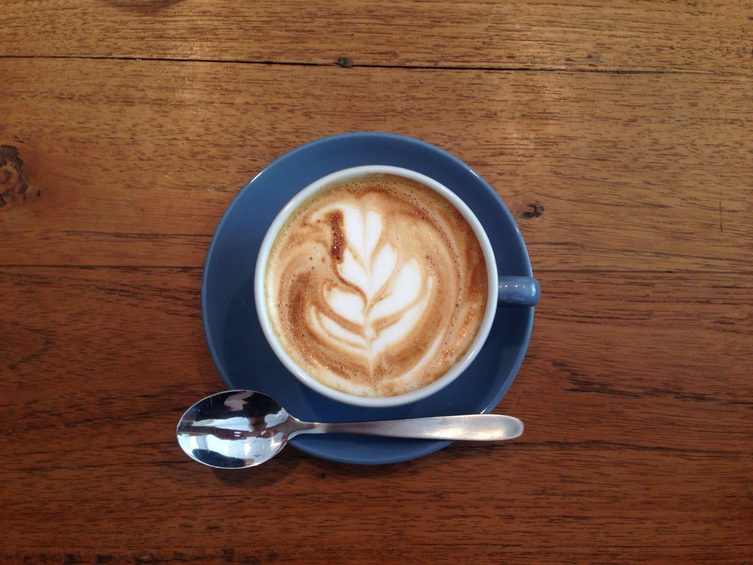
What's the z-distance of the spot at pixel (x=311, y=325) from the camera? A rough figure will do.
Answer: Close to 0.31 meters.
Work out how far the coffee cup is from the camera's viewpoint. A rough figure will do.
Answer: About 0.30 meters from the camera.
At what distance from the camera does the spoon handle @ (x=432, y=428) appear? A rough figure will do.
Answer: About 0.32 meters from the camera.
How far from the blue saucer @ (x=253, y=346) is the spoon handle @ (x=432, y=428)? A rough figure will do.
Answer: Straight line: 0.08 meters.
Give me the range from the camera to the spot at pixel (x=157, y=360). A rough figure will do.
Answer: 0.34 meters from the camera.
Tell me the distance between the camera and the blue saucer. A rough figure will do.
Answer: Approximately 0.32 meters.
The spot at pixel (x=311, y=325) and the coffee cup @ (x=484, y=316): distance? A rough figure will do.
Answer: About 0.07 meters apart.
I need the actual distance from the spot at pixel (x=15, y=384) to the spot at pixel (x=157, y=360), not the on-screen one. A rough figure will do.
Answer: approx 0.06 meters
